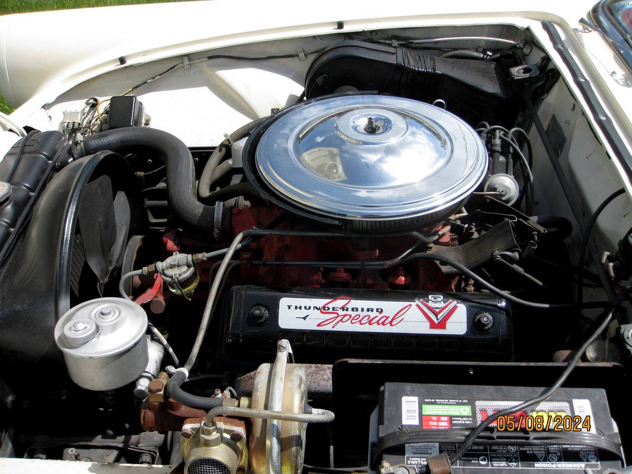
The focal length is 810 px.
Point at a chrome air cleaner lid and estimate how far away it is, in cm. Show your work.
Pixel: (370, 157)
Edge pixels: (256, 154), (486, 163)
Apparent size = sqrt((486 - 256)**2 + (163 - 154)**2) = 230 px
True size ~ 39.0 cm
Distance from the camera = focal length * true size / apparent size = 810 * 39.0 / 230 = 137.3 cm
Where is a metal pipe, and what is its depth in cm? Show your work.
Pixel: (272, 415)
Edge pixels: (208, 413), (335, 416)
Apparent size = sqrt((335 - 208)**2 + (416 - 413)**2) = 127 px
True size ~ 17.5 cm
Distance from the camera = focal length * true size / apparent size = 810 * 17.5 / 127 = 111.6 cm
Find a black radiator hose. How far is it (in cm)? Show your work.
Pixel: (171, 161)
Edge pixels: (108, 130), (213, 209)
Apparent size = sqrt((213 - 108)**2 + (209 - 130)**2) = 131 px
True size ~ 26.6 cm
Distance from the camera = focal length * true size / apparent size = 810 * 26.6 / 131 = 164.5 cm
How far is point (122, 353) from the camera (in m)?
1.206
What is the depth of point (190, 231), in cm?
155.0
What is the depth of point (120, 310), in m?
1.240
